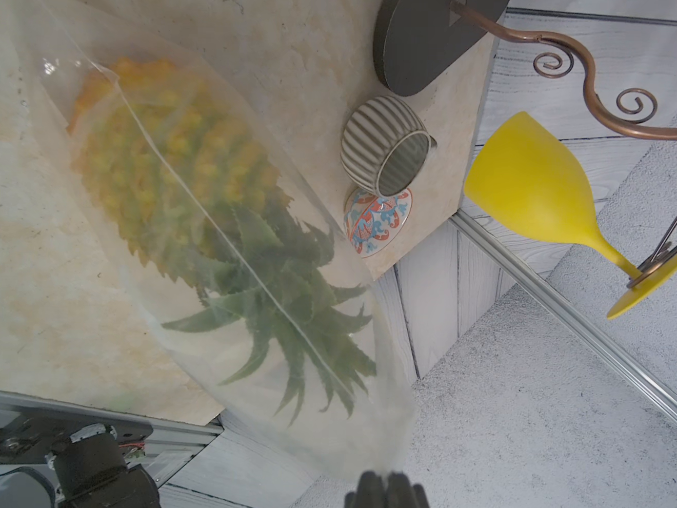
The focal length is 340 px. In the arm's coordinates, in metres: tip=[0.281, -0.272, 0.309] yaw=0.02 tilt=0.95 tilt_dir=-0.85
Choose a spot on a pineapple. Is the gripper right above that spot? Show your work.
Pineapple: at (189, 221)
Going straight down, the gripper lands at: (9, 3)
Gap right in the image ≈ 0.003 m
Gap up in the image ≈ -0.032 m
Image right, in the arm's axes = (cos(yaw), sin(yaw)) = (cos(0.02), sin(0.02)) = (1.000, 0.020)
Image up, in the arm's axes = (-sin(yaw), cos(yaw)) = (-0.020, 1.000)
Move = gap right * image right + gap up * image up = 0.003 * (1.000, 0.020) + (-0.032) * (-0.020, 1.000) = (0.004, -0.032) m
Goal = tip + move = (0.281, -0.272) + (0.004, -0.032) = (0.285, -0.304) m
Distance to move = sqrt(0.004^2 + (-0.032)^2) = 0.032 m
Lined up (within 0.02 m)? 0.032 >= 0.02, so no
